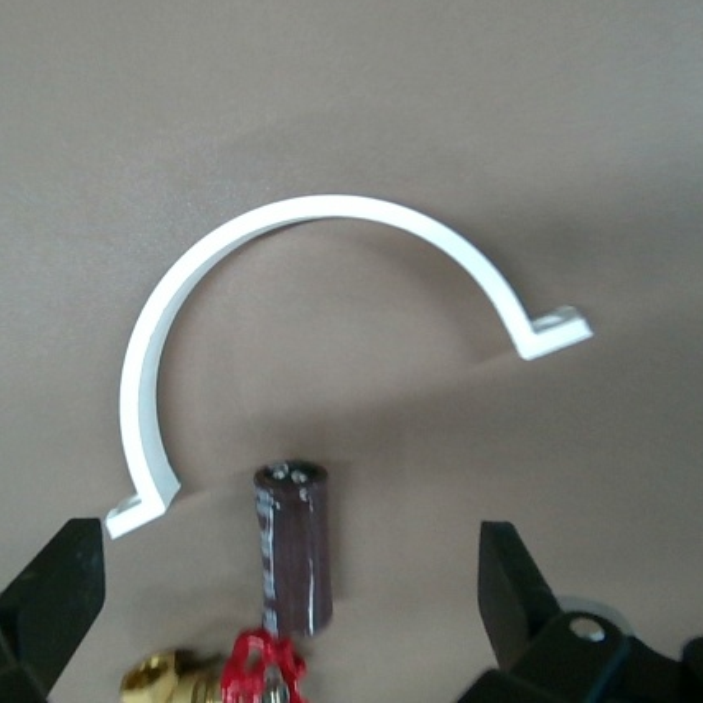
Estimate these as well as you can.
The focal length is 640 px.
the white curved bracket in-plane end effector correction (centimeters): 9.3 right, then 5.1 up
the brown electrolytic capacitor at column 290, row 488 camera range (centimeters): 24.3
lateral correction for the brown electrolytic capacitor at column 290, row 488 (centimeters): 0.5 left
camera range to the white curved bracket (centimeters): 22.9
